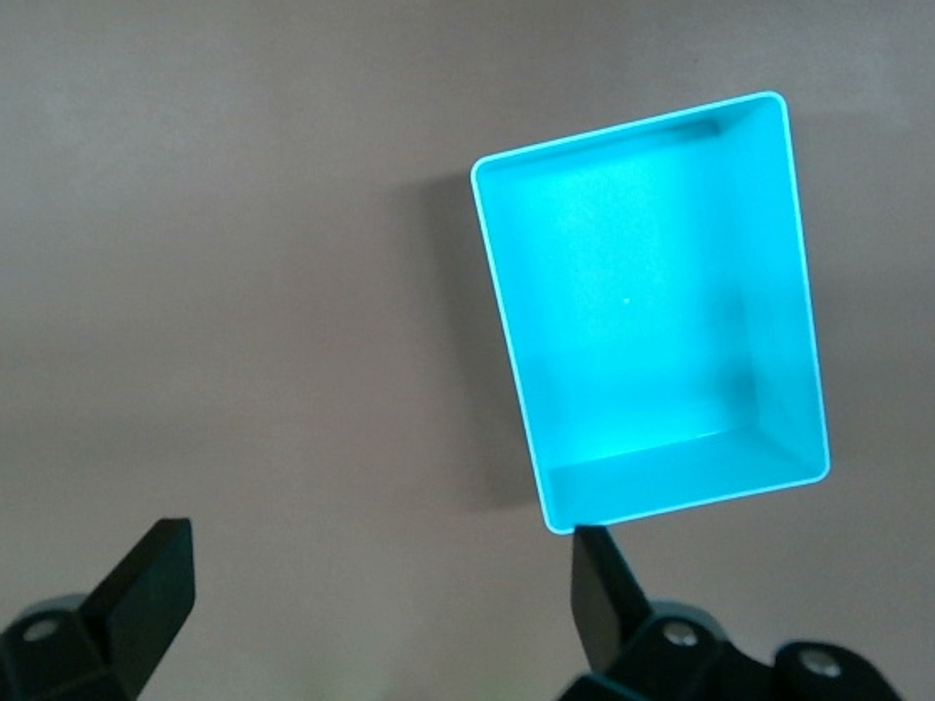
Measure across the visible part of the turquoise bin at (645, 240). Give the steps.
Physical size: about 25.5 cm
Edge pixels: (508, 347), (808, 282)
Size in the image = sqrt((808 - 508)^2 + (347 - 282)^2) = 307 px
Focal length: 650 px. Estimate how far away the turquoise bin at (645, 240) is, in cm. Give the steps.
Depth = focal length * physical size / size in the image = 650 * 25.5 / 307 = 54.0 cm
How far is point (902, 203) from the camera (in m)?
0.586
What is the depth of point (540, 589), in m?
0.665
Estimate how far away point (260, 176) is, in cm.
59.4
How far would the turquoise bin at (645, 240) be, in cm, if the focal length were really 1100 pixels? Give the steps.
Depth = focal length * physical size / size in the image = 1100 * 25.5 / 307 = 91.4 cm
